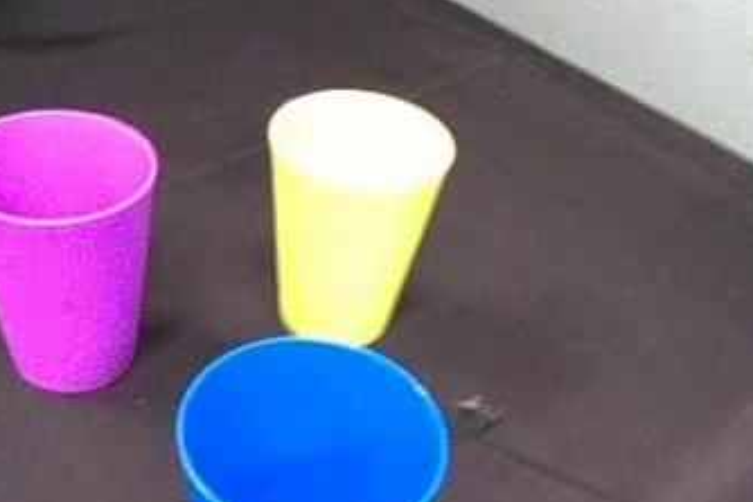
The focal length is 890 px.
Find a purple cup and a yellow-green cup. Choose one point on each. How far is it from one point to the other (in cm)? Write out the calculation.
Purple cup: at (50, 187), depth ≈ 30.9 cm
Yellow-green cup: at (361, 158), depth ≈ 30.4 cm
Offset across the image ≈ 10.9 cm
Depth offset = 30.9 − 30.4 = 0.5 cm
Total distance = √(offset across the image² + depth offset²) = √(10.9² + 0.5²) = 10.9 cm
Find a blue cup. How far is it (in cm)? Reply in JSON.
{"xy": [309, 440], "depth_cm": 25.4}
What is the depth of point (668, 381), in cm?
35.9
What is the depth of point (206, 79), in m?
0.491
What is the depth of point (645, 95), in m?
0.823
